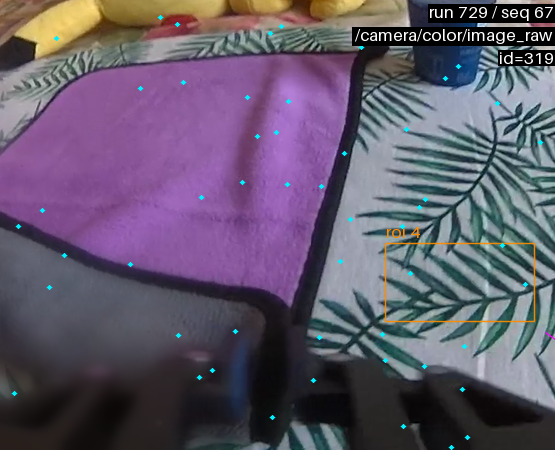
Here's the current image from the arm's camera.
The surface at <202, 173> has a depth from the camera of 10.1 inches.
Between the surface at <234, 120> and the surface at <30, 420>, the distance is 9.8 inches.
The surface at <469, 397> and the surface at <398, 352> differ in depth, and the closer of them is the surface at <469, 397>.
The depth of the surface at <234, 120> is 11.6 inches.
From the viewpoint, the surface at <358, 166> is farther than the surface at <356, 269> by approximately 1.9 inches.
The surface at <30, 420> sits 2.6 inches from the camera.
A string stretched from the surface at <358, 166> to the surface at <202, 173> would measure 3.5 inches.
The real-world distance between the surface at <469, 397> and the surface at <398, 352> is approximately 3.9 inches.
